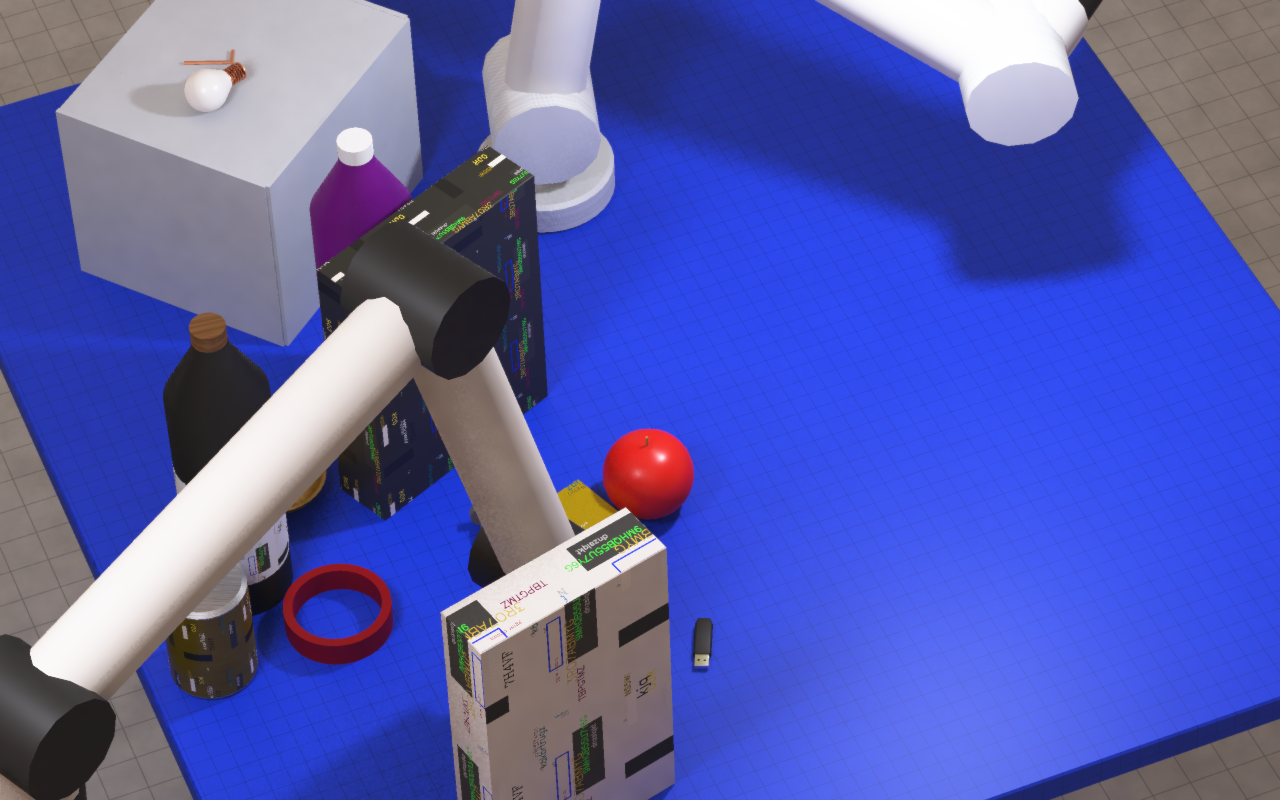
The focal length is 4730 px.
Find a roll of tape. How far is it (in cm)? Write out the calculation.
Position in the image: (340, 646)
Opposite edges: (283, 614), (392, 614)
Span in pixels = 392 - 283 = 109 px
Physical span ≈ 9.2 cm
Depth = focal length · physical span / span in pixels = 4730 · 9.2 / 109 = 399.2 cm
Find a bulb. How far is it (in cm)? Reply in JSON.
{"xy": [212, 86], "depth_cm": 413.6}
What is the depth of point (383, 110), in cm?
425.4
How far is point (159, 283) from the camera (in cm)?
426.6
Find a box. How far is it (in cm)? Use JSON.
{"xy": [566, 673], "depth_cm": 369.0}
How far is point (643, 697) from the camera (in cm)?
377.8
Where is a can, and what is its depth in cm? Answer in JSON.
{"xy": [216, 642], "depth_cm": 390.4}
